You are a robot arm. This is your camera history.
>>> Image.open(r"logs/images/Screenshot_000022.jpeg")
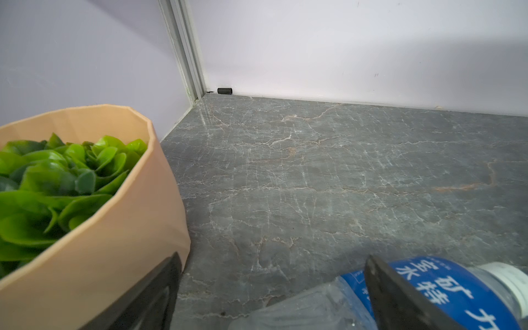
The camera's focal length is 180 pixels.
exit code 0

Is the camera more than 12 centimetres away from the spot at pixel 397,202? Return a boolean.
True
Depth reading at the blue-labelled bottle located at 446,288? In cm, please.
11.3 centimetres, roughly.
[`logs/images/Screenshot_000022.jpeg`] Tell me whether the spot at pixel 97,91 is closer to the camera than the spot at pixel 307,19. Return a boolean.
True
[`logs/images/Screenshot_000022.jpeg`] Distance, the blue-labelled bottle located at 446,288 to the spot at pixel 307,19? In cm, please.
Just about 39.5 centimetres.
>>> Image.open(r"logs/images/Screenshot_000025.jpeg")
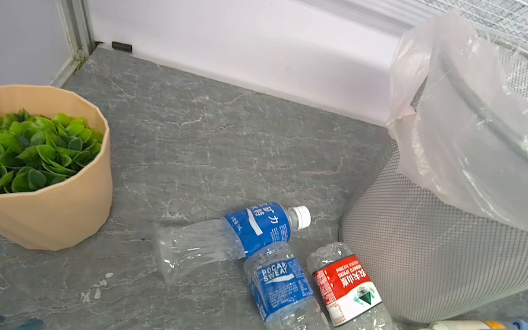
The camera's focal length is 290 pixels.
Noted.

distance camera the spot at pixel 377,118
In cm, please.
I'd say 71.1 centimetres.
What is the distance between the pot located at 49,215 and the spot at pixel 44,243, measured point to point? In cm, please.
It comes to 6.1 centimetres.
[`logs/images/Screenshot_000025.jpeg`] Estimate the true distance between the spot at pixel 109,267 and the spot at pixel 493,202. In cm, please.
~38.9 centimetres
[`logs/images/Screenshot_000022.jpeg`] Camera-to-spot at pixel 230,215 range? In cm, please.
Somewhere near 21.6 centimetres.
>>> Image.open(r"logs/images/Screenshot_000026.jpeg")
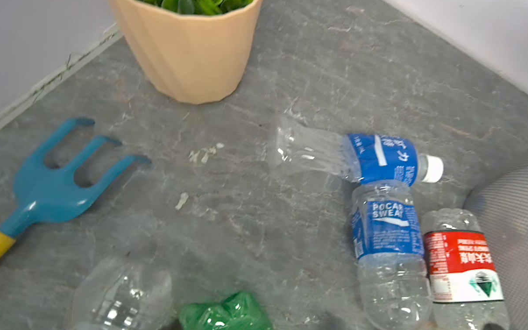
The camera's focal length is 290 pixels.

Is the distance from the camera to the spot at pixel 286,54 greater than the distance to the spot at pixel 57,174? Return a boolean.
True
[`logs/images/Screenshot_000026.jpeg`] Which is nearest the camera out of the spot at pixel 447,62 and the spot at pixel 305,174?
The spot at pixel 305,174 is the nearer one.
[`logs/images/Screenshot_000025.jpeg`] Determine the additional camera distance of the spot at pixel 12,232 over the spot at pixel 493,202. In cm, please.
9.4 centimetres, approximately.
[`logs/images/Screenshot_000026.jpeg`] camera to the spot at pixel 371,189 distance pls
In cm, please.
About 28.0 centimetres from the camera.
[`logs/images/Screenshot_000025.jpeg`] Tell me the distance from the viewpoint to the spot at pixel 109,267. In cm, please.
Around 34.9 centimetres.
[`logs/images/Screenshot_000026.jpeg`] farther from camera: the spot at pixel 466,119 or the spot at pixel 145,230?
The spot at pixel 466,119 is further.
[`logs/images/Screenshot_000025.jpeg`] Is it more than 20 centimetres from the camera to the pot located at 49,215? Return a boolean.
True
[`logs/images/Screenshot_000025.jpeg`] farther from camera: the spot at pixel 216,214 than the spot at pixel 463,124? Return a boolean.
True
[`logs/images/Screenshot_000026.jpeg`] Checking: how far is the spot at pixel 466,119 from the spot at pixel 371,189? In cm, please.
Just about 26.7 centimetres.
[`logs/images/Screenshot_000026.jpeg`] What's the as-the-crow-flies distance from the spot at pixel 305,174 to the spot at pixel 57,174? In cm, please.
22.5 centimetres or so.
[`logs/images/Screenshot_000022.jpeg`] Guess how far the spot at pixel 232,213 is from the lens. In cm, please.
Maybe 21.8 centimetres.
